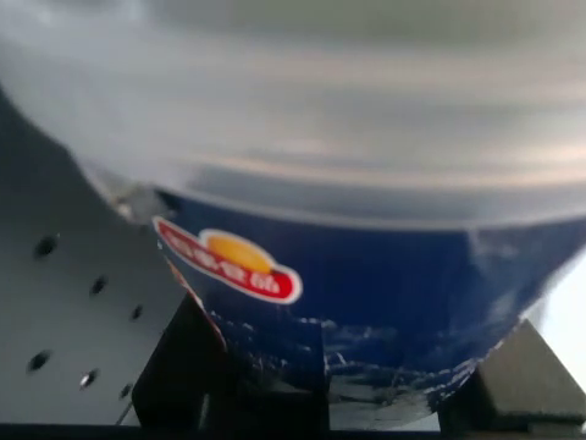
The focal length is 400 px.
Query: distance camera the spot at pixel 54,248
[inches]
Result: Around 4.4 in.
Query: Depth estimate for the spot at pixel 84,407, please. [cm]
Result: 14.5 cm, roughly.
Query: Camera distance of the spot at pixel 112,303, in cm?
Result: Its depth is about 13.8 cm.
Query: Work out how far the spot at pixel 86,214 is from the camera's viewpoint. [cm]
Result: Estimated at 11.6 cm.
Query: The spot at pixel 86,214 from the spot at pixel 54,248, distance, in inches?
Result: Estimated: 0.5 in.
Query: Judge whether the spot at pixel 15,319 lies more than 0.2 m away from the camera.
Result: nope
